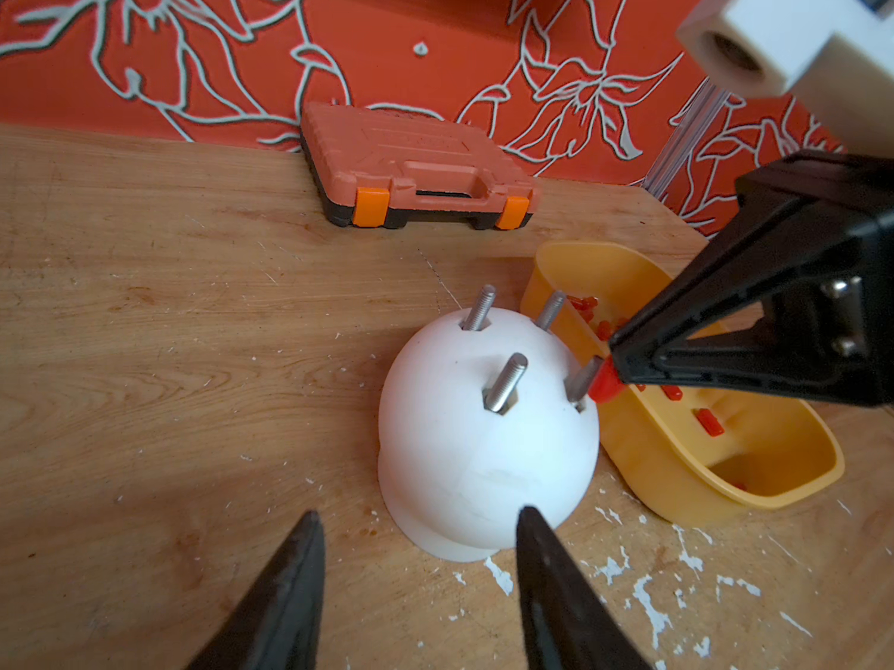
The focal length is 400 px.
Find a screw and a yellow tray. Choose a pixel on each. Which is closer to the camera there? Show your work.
Screw: pixel (510, 375), depth ~ 16.2 cm
Yellow tray: pixel (701, 477), depth ~ 23.7 cm
Comparison: 16.2 < 23.7
Closer to the camera: screw
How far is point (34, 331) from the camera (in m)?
0.25
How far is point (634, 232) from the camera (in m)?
0.63
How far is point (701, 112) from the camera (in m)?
0.76
